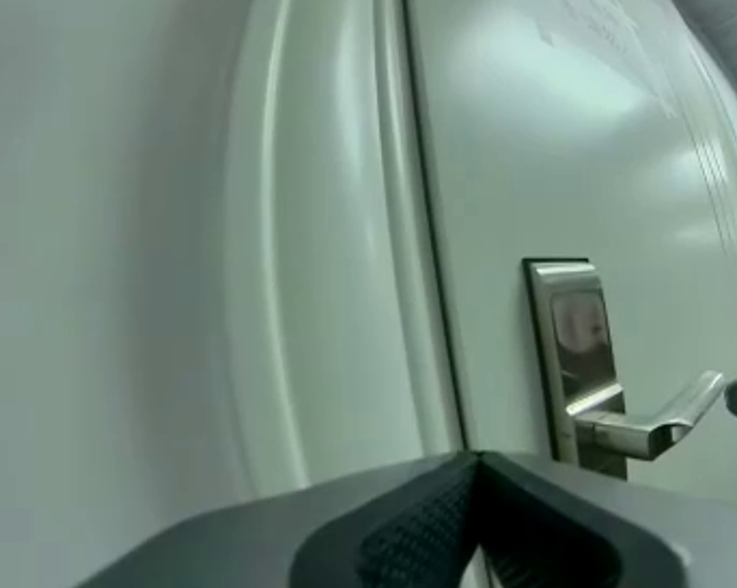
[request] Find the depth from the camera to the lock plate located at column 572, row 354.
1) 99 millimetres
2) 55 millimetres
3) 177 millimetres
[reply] 3) 177 millimetres
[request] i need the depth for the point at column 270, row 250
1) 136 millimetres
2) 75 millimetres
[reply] 1) 136 millimetres
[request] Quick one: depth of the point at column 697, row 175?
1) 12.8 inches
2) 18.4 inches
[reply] 1) 12.8 inches
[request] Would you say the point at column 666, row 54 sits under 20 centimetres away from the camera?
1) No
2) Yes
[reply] 1) No
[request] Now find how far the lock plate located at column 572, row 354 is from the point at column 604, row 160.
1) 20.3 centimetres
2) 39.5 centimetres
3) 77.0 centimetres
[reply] 1) 20.3 centimetres
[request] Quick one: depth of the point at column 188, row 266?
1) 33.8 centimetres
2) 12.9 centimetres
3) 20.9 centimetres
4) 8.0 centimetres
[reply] 2) 12.9 centimetres
